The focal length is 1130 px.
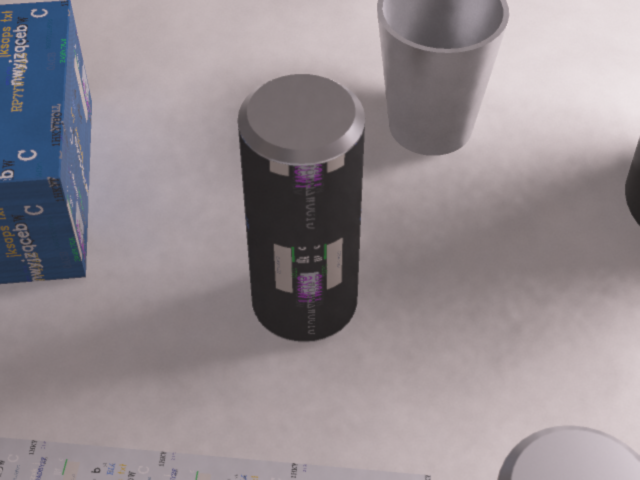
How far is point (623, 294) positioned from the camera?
0.575 meters

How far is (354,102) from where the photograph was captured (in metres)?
0.471

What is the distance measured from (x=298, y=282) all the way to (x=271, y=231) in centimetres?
3.4

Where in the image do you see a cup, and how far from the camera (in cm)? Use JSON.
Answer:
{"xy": [436, 77], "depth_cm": 58.2}

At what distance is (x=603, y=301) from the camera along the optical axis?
57.2 cm

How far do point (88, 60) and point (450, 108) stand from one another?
0.230 m

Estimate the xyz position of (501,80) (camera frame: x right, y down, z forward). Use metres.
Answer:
(0.108, -0.095, 0.677)

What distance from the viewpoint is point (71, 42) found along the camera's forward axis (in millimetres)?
597

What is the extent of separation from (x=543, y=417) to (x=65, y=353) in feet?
0.758

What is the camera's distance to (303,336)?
54.7cm

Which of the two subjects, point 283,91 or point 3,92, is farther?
point 3,92

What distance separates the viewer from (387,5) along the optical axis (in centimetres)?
60.0

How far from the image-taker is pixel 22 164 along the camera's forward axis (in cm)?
52.8

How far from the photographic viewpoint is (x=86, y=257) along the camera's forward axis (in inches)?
23.17

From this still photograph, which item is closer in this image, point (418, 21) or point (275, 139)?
point (275, 139)

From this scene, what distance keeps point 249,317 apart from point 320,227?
97mm

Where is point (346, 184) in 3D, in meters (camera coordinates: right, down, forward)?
(0.011, -0.023, 0.475)

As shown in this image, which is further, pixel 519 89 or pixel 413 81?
pixel 519 89
